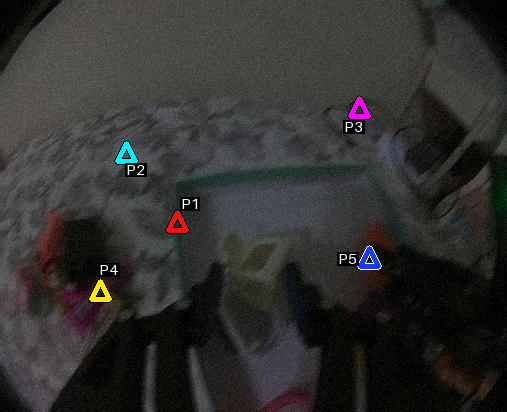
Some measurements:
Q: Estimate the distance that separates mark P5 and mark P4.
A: ~236 millimetres
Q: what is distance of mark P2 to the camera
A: ~214 millimetres
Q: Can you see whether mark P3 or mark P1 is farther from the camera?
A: Mark P3
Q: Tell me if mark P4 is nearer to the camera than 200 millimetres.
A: Yes
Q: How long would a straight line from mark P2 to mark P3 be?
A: ~494 millimetres
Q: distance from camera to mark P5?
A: ~153 millimetres
